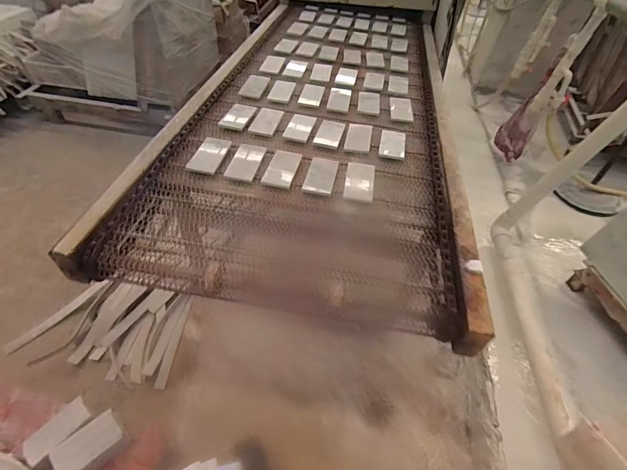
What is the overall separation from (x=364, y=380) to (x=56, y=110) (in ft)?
7.600

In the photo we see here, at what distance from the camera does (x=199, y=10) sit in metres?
2.064

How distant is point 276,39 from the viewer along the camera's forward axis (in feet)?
5.021

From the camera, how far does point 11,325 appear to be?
4.385 feet

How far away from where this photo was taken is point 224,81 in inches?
47.99

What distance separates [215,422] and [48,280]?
957 millimetres

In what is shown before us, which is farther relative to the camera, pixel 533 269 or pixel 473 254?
pixel 533 269

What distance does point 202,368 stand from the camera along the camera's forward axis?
4.129 ft

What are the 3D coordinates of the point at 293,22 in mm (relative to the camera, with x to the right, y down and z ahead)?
(-96, -1045, 1689)

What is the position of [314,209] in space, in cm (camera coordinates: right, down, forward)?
(0.2, -6.3, 84.3)

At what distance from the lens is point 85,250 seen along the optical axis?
702 mm

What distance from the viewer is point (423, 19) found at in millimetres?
1828

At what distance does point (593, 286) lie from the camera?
1454 millimetres

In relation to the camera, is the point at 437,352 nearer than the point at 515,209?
Yes

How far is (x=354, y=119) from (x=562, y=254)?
1.412 metres

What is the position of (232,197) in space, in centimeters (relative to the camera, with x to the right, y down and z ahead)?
(-20.2, -9.3, 85.5)

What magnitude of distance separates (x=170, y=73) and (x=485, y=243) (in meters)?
1.940

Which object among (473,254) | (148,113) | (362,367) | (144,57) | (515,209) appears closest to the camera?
(473,254)

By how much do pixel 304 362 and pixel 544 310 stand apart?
115.2cm

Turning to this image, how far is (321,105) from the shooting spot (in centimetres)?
117.6

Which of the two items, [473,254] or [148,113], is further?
[148,113]

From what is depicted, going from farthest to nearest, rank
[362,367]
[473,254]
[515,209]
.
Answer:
[515,209] > [362,367] > [473,254]

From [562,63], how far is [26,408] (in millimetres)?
2626
